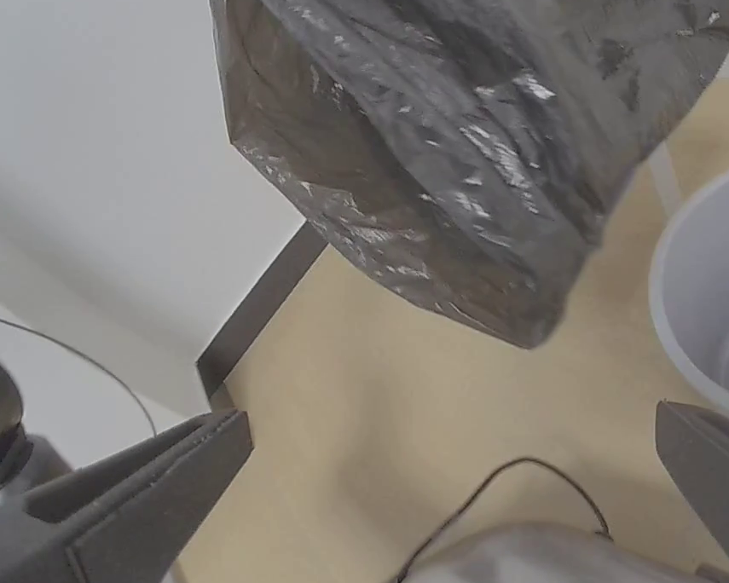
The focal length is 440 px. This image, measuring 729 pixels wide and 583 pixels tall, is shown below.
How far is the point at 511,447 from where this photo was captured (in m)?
0.575

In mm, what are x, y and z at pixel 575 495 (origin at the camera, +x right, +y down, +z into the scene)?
(239, 255, 482)

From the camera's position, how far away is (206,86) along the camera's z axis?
0.908m

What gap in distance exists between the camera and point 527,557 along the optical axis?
0.864ft

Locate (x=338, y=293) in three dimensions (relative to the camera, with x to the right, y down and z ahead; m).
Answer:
(-0.061, 0.006, 1.046)

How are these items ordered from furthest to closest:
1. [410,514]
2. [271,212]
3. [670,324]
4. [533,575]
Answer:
[271,212] → [410,514] → [670,324] → [533,575]

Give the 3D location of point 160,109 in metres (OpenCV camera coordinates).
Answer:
(-0.458, -0.373, 0.883)

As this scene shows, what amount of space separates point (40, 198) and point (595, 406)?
3.507 ft

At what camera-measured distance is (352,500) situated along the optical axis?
28.07 inches

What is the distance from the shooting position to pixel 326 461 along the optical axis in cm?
79.6

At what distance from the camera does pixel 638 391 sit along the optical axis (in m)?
0.486

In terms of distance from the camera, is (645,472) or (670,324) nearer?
(670,324)

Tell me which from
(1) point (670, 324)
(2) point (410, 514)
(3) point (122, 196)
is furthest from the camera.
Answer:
(3) point (122, 196)

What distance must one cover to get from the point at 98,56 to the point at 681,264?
3.485 feet

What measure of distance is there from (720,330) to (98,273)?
112.7 cm

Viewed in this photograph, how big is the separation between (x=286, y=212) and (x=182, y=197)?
0.253 meters

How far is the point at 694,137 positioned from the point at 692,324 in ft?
1.434

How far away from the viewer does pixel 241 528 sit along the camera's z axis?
854 millimetres

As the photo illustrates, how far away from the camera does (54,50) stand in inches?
28.99

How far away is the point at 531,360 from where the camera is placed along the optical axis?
617 mm

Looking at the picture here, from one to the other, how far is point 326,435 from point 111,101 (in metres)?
0.797

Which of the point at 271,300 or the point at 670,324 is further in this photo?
the point at 271,300

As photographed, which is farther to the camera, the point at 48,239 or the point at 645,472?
the point at 48,239
